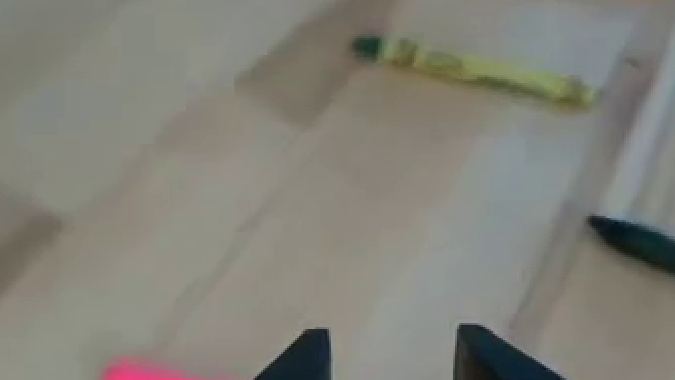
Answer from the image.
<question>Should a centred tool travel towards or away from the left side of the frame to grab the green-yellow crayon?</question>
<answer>away from</answer>
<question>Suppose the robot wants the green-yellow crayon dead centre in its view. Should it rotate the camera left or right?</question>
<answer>right</answer>
